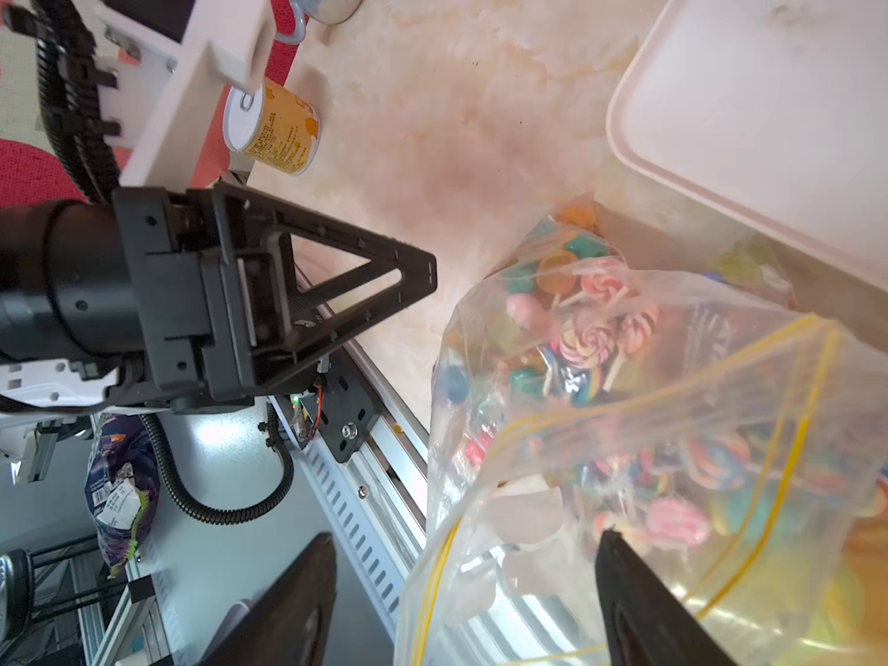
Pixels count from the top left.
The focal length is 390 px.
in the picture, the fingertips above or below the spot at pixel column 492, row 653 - above
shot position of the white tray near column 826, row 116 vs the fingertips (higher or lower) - higher
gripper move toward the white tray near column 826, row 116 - 172 mm to the right / 92 mm up / 146 mm forward
